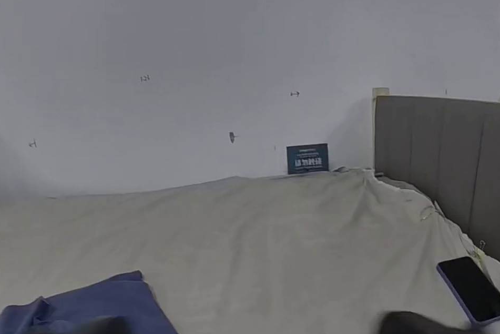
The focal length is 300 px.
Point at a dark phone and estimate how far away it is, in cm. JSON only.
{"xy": [480, 299], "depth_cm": 37.6}
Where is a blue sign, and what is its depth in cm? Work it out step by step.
Pixel: (305, 159)
Endpoints: (287, 160), (327, 157)
Apparent size = sqrt((327 - 287)^2 + (160 - 157)^2) = 40 px
Real size: about 17.4 cm
Depth = focal length * real size / apparent size = 300 * 17.4 / 40 = 130.5 cm
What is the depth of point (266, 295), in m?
0.493
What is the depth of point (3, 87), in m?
1.087
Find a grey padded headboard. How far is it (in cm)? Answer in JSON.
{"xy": [466, 145], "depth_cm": 55.6}
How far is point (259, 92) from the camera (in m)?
1.167
